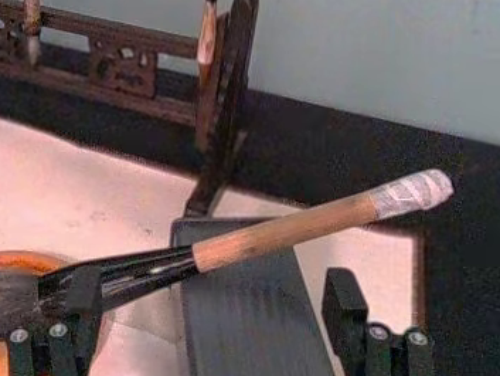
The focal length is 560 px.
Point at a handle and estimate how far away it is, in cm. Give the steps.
Location: (425, 189)
Edges: (194, 255), (449, 183)
Apparent size = sqrt((449 - 194)^2 + (255 - 183)^2) = 265 px
Actual size ≈ 11.3 cm
Distance = focal length * actual size / apparent size = 560 * 11.3 / 265 = 23.9 cm
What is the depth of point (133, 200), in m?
0.371
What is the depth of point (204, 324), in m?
0.235
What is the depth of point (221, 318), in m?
0.238
